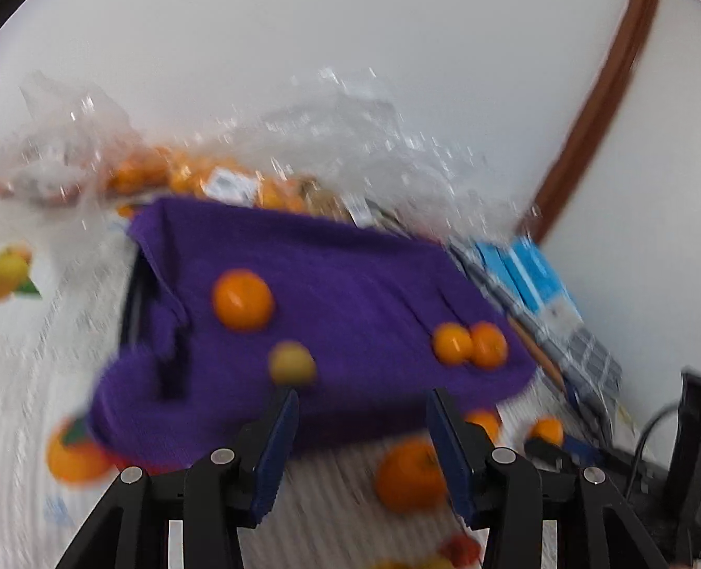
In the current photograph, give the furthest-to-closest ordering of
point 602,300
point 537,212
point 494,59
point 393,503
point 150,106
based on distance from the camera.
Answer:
point 537,212
point 602,300
point 494,59
point 150,106
point 393,503

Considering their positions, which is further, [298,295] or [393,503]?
[298,295]

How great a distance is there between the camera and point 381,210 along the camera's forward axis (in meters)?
0.413

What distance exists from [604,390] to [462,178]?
42.8 cm

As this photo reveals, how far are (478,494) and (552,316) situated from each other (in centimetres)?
39.4

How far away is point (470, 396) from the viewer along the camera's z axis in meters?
0.201

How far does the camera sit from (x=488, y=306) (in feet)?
1.054

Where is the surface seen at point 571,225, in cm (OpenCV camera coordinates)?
(50.3, -14.9, 60.0)

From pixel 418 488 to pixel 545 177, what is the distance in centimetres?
73.9

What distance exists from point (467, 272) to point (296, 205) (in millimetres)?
218

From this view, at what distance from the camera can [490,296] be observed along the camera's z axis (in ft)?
1.163

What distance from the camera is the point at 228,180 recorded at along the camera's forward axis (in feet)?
1.061

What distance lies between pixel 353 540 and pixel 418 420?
0.280 ft

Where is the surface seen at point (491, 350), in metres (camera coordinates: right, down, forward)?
(0.125, 0.057, 0.259)

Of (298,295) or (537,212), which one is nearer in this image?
(298,295)

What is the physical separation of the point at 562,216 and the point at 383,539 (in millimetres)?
749

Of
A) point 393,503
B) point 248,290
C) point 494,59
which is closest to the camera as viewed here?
point 393,503

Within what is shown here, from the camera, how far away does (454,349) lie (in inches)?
9.84

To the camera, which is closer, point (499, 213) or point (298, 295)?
point (298, 295)

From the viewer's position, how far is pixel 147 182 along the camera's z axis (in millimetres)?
299

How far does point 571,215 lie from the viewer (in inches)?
23.62

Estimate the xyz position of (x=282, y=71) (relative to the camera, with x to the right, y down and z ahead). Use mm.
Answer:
(-92, -284, 348)

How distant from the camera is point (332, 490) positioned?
14.5 cm
